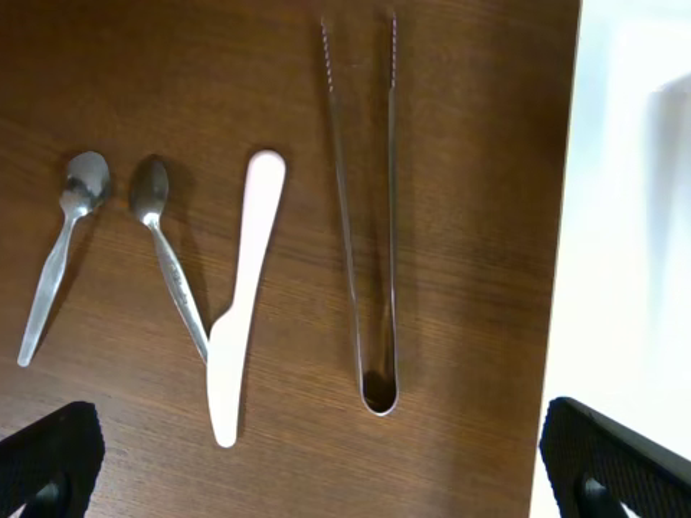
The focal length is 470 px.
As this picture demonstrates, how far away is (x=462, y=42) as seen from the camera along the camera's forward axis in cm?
27.8

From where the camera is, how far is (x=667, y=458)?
0.070 metres

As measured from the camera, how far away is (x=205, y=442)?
0.273 metres

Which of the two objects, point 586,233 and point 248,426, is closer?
point 586,233

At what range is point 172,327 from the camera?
27.6 centimetres

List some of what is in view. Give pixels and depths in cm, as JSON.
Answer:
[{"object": "white plastic knife", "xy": [242, 294], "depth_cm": 27.4}]

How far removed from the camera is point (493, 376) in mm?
270

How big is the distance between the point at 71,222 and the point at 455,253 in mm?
231

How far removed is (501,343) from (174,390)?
194 mm

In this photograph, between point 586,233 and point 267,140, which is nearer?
point 586,233

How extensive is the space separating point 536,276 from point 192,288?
201mm

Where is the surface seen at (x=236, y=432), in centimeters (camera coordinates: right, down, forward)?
(-6.4, 10.3, 27.3)

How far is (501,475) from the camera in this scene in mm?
268

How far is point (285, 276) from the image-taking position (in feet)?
0.904

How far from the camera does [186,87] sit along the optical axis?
0.924ft

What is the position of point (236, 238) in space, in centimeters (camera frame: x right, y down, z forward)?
(-6.5, -1.2, 27.7)

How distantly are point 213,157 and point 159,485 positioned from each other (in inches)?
7.87
